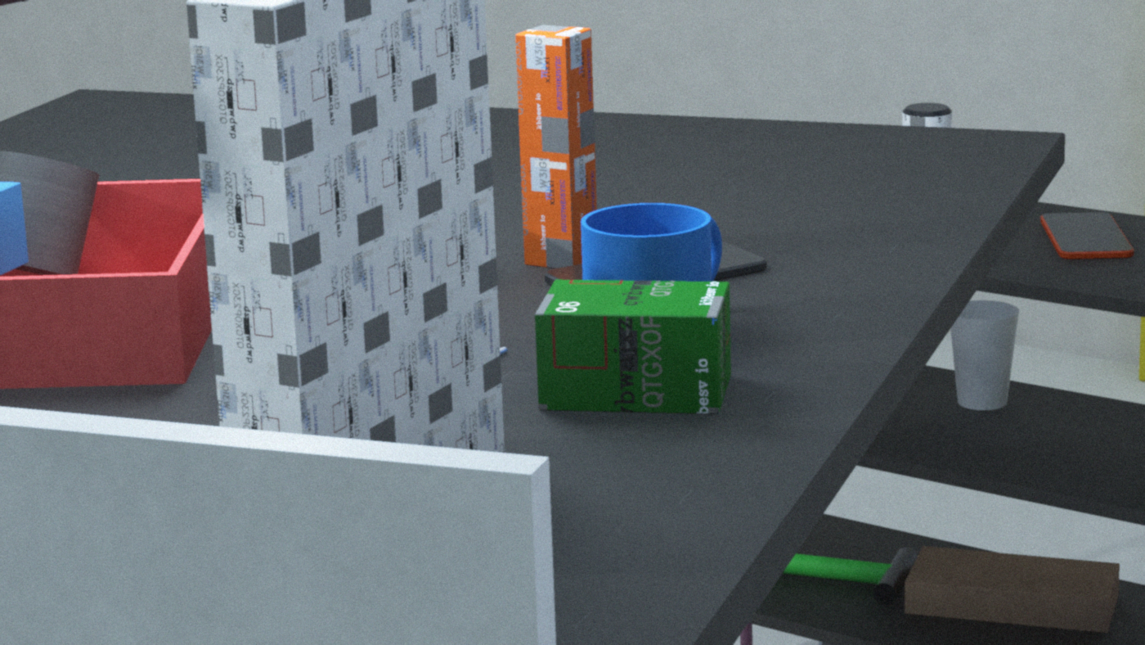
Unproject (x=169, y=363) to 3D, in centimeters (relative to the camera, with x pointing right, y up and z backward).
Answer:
(-26.6, -2.7, -167.5)

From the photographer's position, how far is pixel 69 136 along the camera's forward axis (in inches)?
94.57

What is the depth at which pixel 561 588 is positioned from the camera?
1.331 m

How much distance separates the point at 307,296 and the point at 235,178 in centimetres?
7.2

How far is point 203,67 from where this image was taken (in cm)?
129.9

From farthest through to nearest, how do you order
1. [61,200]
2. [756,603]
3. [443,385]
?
[61,200] > [443,385] > [756,603]

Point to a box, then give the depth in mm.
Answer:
(634, 346), 1580 mm

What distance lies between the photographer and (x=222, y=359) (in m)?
1.347

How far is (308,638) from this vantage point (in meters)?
1.041

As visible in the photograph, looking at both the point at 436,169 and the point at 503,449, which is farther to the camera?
the point at 503,449

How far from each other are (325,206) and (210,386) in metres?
0.374

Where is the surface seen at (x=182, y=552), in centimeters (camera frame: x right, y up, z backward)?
(-16.1, -9.5, -105.0)

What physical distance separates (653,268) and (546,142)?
0.746 feet

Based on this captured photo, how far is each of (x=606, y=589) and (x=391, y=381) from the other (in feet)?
0.581

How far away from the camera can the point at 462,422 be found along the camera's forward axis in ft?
4.852

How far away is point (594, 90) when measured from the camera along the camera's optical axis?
493.5 cm

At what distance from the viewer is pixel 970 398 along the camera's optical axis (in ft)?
9.345
